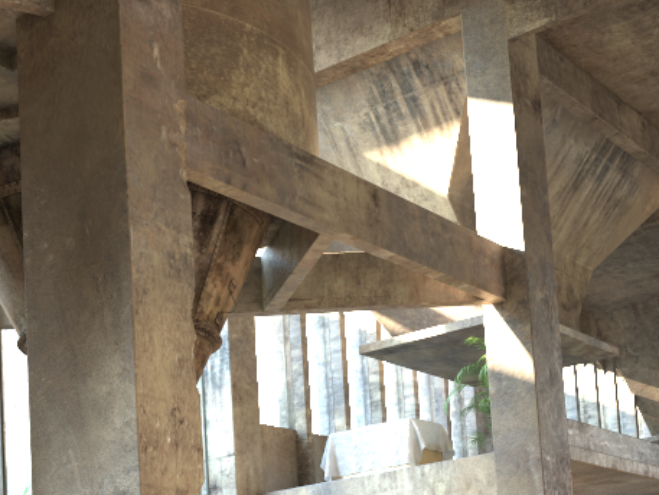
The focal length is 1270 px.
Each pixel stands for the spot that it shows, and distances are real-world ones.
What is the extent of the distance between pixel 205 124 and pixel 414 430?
6650 mm

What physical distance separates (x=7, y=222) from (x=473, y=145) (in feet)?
19.8

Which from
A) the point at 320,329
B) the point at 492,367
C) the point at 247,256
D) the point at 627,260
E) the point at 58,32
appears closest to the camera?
the point at 58,32

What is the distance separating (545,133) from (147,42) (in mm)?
9985

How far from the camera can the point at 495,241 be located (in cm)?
1520

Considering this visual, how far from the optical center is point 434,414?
21.5 m

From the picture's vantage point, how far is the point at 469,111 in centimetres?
1587

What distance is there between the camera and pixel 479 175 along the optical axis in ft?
51.1

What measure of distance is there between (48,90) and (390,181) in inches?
347

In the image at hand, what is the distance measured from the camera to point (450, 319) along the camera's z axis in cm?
1839

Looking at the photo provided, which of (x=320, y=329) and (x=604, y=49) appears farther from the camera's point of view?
(x=320, y=329)

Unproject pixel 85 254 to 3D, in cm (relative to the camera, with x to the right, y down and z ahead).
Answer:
(-169, 6, 905)

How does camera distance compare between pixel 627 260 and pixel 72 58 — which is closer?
pixel 72 58

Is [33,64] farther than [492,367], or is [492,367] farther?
[492,367]

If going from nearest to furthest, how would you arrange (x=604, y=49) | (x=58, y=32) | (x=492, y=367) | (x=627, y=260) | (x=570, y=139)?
(x=58, y=32)
(x=492, y=367)
(x=604, y=49)
(x=570, y=139)
(x=627, y=260)

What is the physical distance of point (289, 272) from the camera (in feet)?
44.8

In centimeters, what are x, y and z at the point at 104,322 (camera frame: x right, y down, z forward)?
(-153, 51, 879)

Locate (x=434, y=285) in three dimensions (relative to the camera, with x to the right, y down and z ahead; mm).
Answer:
(1217, 432, 14897)

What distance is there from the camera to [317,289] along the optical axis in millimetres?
14875

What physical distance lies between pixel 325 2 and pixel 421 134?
6.91ft

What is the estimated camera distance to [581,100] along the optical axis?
695 inches

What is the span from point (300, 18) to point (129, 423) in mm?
5861

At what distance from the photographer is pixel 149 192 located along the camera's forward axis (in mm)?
9081
